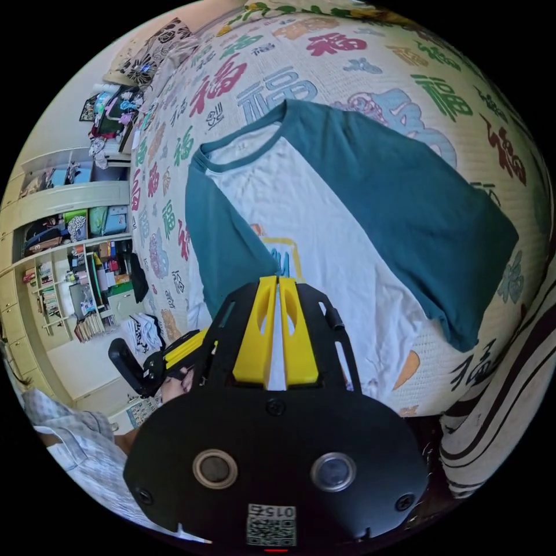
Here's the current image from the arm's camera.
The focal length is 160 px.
(1) Is it the surface at [204, 179] or the surface at [311, 153] that's closer to the camera?
[1] the surface at [311, 153] [2] the surface at [204, 179]
Solution: [1] the surface at [311, 153]
(2) depth check: the surface at [376, 342] vs the surface at [163, 194], which is farther
[1] the surface at [376, 342] [2] the surface at [163, 194]
Solution: [2] the surface at [163, 194]
(3) Less than 29 centimeters from the camera: is that where the surface at [330, 251] is?
[1] No [2] Yes
Solution: [2] Yes
(4) nearer the camera? the surface at [377, 221] or the surface at [177, 168]
[1] the surface at [177, 168] [2] the surface at [377, 221]
Solution: [2] the surface at [377, 221]
(5) Please determine how far apart the surface at [330, 251] and the surface at [311, 153] are.
[1] 15 centimeters [2] 8 centimeters
Solution: [1] 15 centimeters
